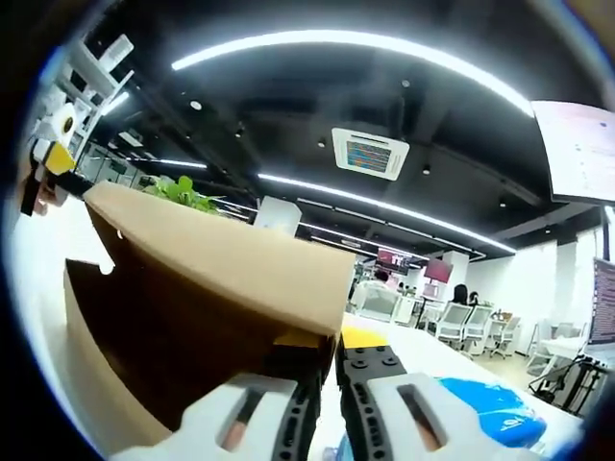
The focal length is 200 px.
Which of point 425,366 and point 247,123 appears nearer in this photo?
point 425,366

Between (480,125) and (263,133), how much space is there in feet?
9.979

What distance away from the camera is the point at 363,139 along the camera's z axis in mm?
2232

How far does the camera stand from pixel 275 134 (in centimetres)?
282.7

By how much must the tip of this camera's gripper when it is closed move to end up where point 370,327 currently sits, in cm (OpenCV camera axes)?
(18.8, 34.3, 65.7)

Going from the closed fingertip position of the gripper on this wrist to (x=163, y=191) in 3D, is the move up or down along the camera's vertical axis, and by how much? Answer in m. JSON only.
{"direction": "up", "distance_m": 0.210}

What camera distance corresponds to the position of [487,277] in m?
4.086

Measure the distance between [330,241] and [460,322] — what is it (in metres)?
3.686

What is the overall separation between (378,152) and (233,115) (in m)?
2.219

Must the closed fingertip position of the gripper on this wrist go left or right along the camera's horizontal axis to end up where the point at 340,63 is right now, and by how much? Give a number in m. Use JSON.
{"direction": "right", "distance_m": 0.151}

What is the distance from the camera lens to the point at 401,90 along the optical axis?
5.073 feet

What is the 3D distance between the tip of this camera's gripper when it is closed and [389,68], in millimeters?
2086

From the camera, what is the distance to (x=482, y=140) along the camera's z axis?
1632mm

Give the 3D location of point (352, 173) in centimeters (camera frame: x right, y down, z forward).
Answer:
(48.8, -104.0, 335.5)

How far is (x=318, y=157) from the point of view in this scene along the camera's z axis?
3.187 meters

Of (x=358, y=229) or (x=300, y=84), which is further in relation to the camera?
(x=358, y=229)

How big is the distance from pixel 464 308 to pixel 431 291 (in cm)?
106.4

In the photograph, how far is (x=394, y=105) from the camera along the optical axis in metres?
1.763

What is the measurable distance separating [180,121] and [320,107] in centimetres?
287.5

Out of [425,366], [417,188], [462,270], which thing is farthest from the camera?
[462,270]

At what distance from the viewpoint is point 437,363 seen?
44.0cm

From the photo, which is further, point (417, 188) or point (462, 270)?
point (462, 270)

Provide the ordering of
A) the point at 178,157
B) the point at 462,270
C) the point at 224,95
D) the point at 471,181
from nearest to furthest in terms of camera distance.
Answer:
1. the point at 224,95
2. the point at 471,181
3. the point at 178,157
4. the point at 462,270

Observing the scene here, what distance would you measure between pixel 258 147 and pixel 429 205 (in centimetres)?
334.7

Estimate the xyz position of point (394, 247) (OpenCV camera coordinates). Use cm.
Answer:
(184.8, 35.4, 507.6)

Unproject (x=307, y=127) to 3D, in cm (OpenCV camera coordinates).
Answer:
(-21.8, -147.2, 251.6)

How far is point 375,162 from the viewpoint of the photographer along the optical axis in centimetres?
262.4
